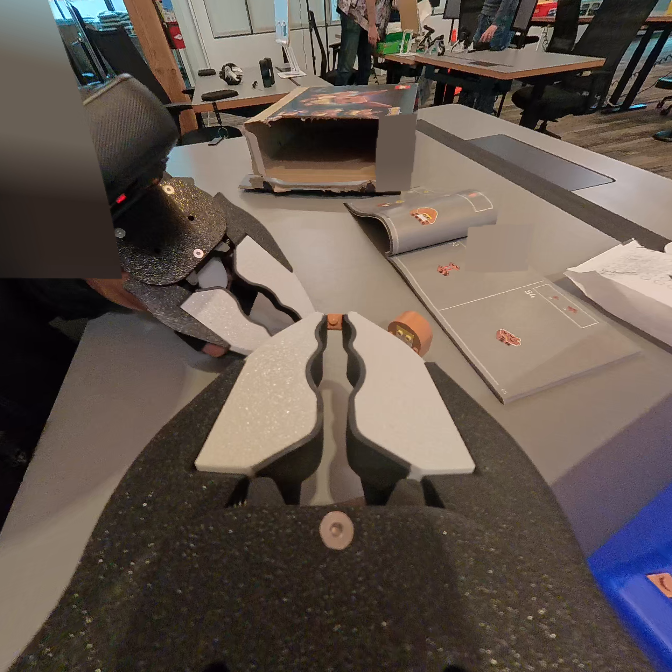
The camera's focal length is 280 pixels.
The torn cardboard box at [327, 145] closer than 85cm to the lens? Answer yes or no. yes
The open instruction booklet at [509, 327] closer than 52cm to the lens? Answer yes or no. yes
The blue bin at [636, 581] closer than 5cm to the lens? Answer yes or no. no
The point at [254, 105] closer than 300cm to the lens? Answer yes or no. yes
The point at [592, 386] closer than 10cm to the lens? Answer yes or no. no
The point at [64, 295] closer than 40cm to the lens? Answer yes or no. yes
